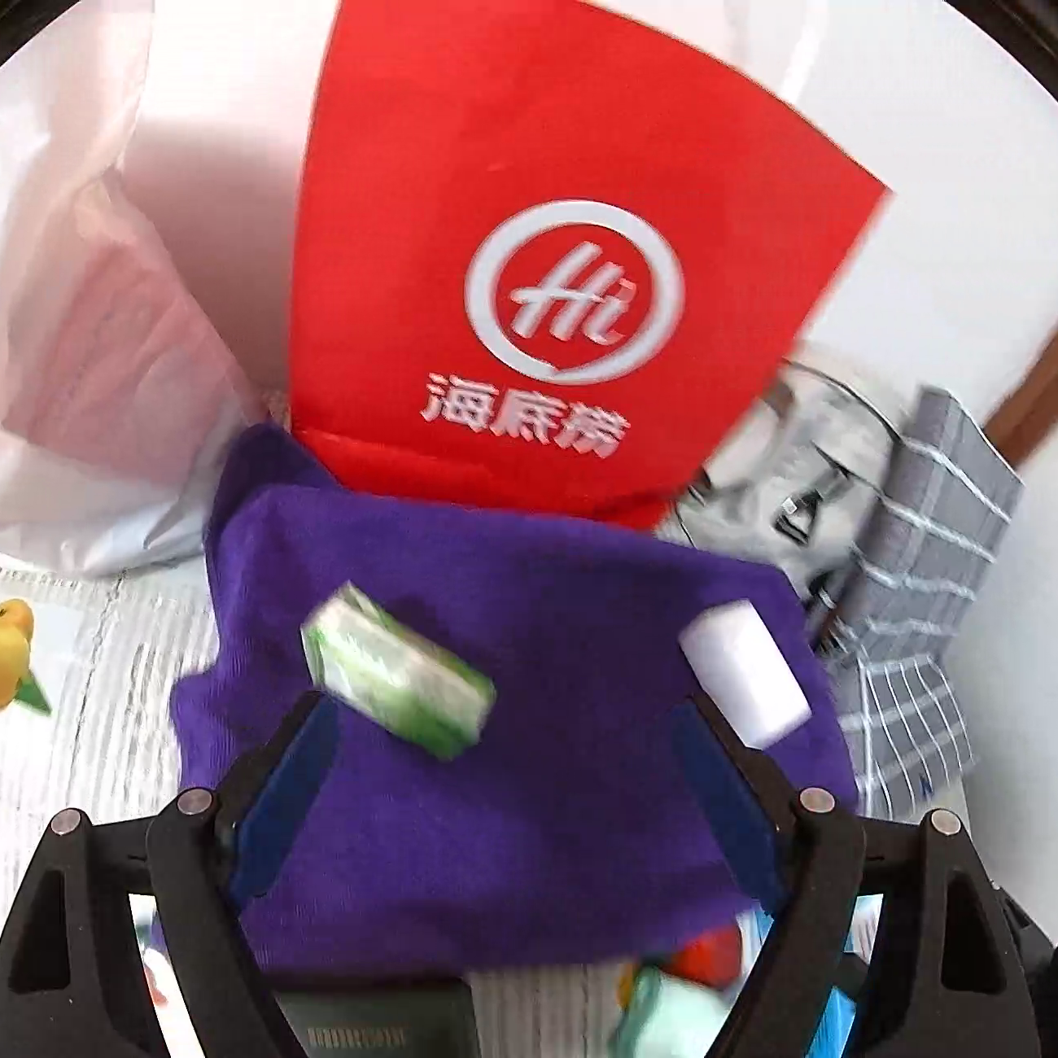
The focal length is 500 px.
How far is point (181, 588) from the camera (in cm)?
21.7
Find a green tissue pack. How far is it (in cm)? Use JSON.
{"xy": [363, 655], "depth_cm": 17.7}
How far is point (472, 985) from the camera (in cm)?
16.2
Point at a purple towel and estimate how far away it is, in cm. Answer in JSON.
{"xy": [562, 842], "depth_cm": 20.9}
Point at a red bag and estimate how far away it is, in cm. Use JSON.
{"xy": [571, 240], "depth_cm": 15.5}
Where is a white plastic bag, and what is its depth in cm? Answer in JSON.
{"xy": [101, 409], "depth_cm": 13.0}
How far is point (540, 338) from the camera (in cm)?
19.2
